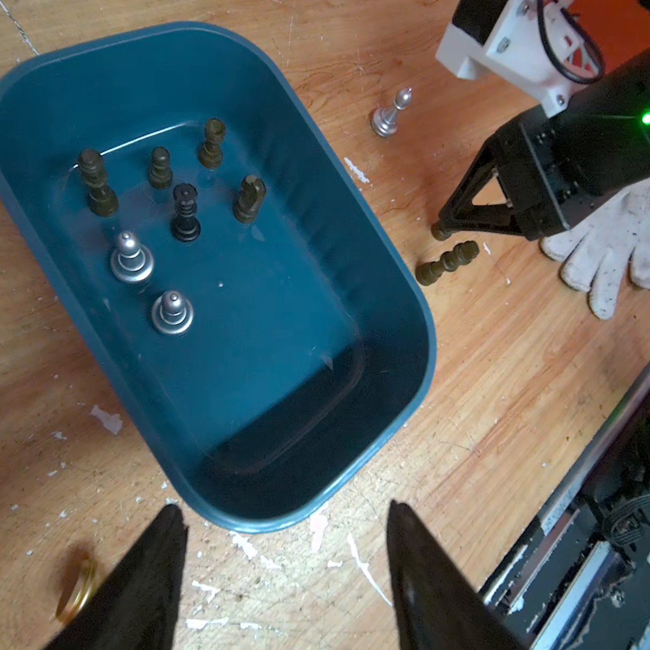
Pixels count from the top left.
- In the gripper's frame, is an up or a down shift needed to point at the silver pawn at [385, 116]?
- To aim directly at the silver pawn at [385, 116], the end effector must shift, in its own frame, up.
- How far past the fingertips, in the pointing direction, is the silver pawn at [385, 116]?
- 292 millimeters forward.
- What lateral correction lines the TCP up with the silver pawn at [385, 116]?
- 91 millimeters right to line up with the silver pawn at [385, 116].
